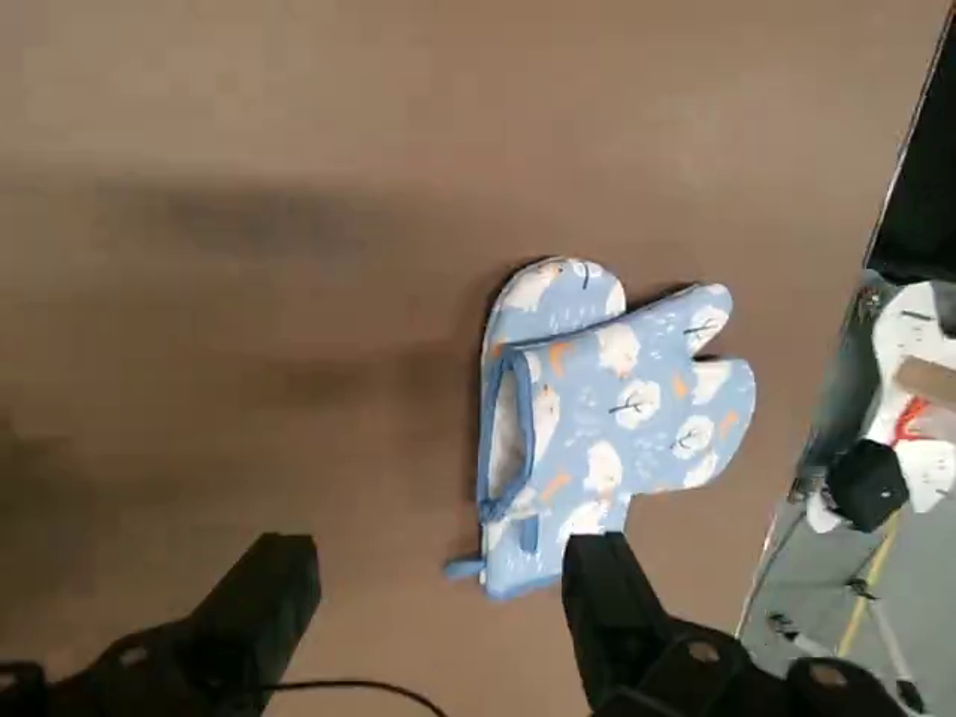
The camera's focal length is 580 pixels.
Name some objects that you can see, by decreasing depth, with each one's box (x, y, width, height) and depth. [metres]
yellow stick: [836, 511, 63, 146], 2.389 m
blue oven mitt: [450, 285, 304, 313], 0.379 m

